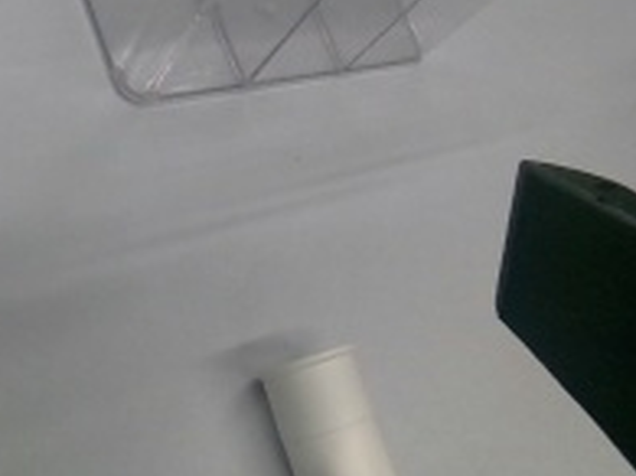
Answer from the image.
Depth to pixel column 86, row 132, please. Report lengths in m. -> 0.194
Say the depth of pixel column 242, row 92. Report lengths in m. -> 0.224
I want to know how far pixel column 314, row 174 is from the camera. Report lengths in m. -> 0.229
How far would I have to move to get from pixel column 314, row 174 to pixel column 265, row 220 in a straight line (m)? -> 0.025
